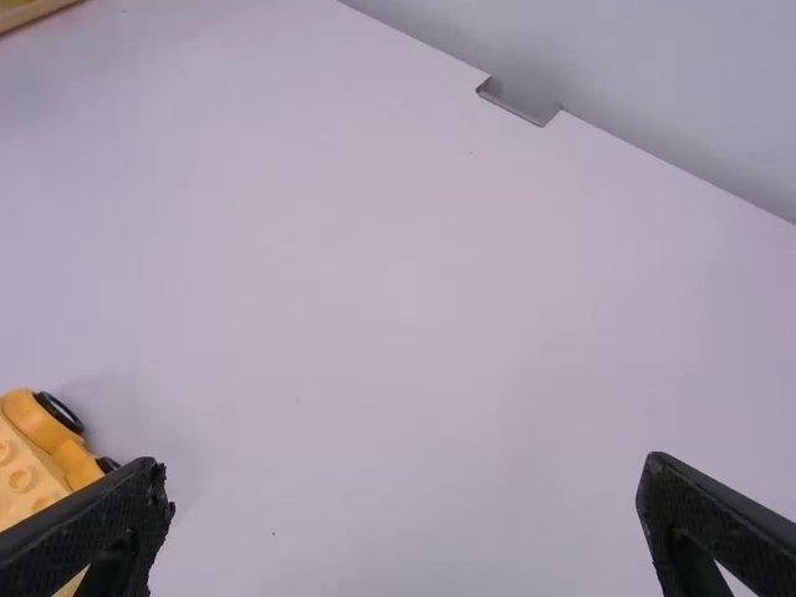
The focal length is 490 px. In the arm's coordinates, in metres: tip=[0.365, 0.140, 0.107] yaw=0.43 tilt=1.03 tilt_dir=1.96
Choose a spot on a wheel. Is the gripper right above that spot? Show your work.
Wheel: at (56, 409)
Going straight down, the gripper lands at: (384, 558)
Error right in the image ≈ -0.151 m
Error up in the image ≈ 0.057 m
Image right, in the arm's axes = (cos(yaw), sin(yaw)) = (cos(0.43), sin(0.43)) = (0.909, 0.417)
Image up, in the arm's axes = (-sin(yaw), cos(yaw)) = (-0.417, 0.909)
Move = error right × image right + error up × image up = -0.151 × (0.909, 0.417) + 0.057 × (-0.417, 0.909) = (-0.161, -0.011) m
Target = tip + move = (0.365, 0.140) + (-0.161, -0.011) = (0.204, 0.129) m
Distance to move = √((-0.161)² + (-0.011)²) = 0.161 m
Lined up (within 0.02 m)? 0.161 ≥ 0.02, so no
